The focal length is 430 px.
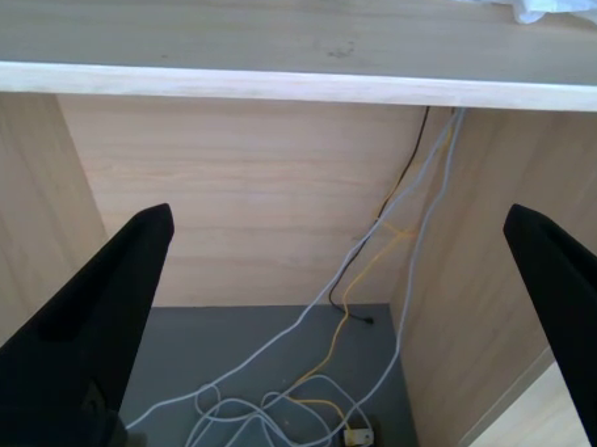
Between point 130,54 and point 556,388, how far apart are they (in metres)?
0.678

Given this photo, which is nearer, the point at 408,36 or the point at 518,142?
the point at 408,36

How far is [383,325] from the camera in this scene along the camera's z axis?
1183 millimetres

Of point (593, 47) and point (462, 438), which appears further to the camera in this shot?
point (462, 438)

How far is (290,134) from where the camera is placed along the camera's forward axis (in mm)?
841

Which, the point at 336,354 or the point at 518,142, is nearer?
the point at 518,142

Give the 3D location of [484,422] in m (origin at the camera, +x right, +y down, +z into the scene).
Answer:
(0.320, 0.343, 0.717)

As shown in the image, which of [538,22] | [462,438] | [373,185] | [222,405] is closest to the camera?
[538,22]

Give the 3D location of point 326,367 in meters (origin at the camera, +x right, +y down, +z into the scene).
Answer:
(0.072, 0.378, 1.108)

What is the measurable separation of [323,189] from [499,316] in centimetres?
43.8

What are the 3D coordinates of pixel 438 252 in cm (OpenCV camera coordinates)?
(29.3, 6.2, 89.1)

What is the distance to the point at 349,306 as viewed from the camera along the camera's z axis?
4.014 feet

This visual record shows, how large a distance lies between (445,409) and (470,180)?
473 mm

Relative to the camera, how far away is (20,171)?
2.185 ft

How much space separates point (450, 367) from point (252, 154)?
22.87 inches

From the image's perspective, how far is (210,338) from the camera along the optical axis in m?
1.143

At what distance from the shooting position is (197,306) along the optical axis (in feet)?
3.984

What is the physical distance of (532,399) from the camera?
0.629 m

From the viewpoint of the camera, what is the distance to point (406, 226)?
1.012 metres

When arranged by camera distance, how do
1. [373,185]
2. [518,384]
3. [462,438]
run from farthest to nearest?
[373,185], [462,438], [518,384]

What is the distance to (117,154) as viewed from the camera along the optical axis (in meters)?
0.851

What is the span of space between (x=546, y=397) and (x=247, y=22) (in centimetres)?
65.6

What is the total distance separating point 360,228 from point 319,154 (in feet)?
0.797
